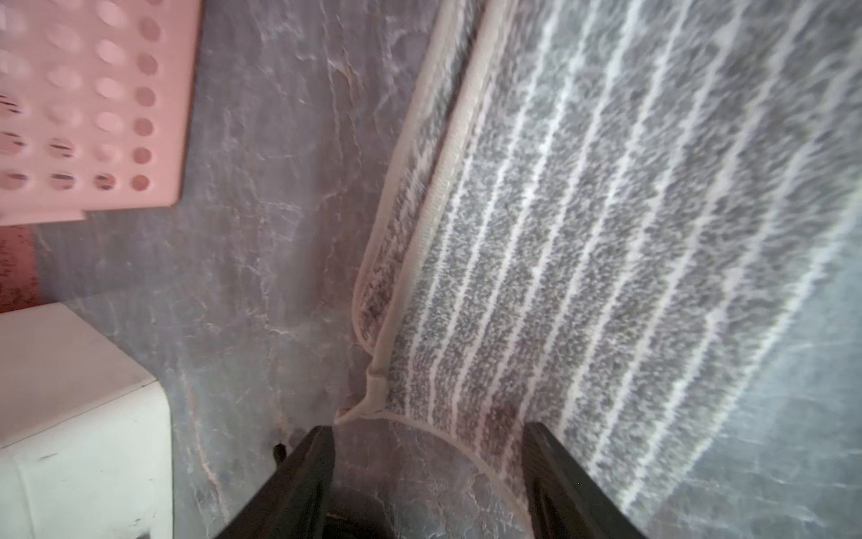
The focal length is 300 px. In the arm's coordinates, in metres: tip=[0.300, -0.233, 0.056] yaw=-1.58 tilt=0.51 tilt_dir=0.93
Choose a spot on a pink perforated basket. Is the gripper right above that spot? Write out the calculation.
Pink perforated basket: at (97, 60)
Spot straight below the gripper: (469, 370)
Offset right in the image ≈ -0.161 m
Offset up in the image ≈ 0.129 m
Image right, in the arm's axes = (cos(yaw), sin(yaw)) = (cos(-1.58), sin(-1.58)) = (-0.009, -1.000)
Image up, in the arm's axes = (-sin(yaw), cos(yaw)) = (1.000, -0.009)
Move = offset right × image right + offset up × image up = -0.161 × (-0.009, -1.000) + 0.129 × (1.000, -0.009) = (0.130, 0.160) m
Target = tip + move = (0.300, -0.233) + (0.130, 0.160) = (0.430, -0.073) m
Length of the move = √(0.130² + 0.160²) = 0.206 m
Lined up (within 0.02 m)? 0.206 ≥ 0.02, so no
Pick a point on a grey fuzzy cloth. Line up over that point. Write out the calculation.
Grey fuzzy cloth: at (633, 223)
Spot straight below the gripper: (469, 370)
Offset right in the image ≈ 0.056 m
Offset up in the image ≈ 0.062 m
Image right, in the arm's axes = (cos(yaw), sin(yaw)) = (cos(-1.58), sin(-1.58)) = (-0.009, -1.000)
Image up, in the arm's axes = (-sin(yaw), cos(yaw)) = (1.000, -0.009)
Move = offset right × image right + offset up × image up = 0.056 × (-0.009, -1.000) + 0.062 × (1.000, -0.009) = (0.061, -0.057) m
Target = tip + move = (0.300, -0.233) + (0.061, -0.057) = (0.361, -0.290) m
Length of the move = √(0.061² + (-0.057)²) = 0.083 m
Lined up to begin with (within 0.02 m)? 0.083 ≥ 0.02, so no
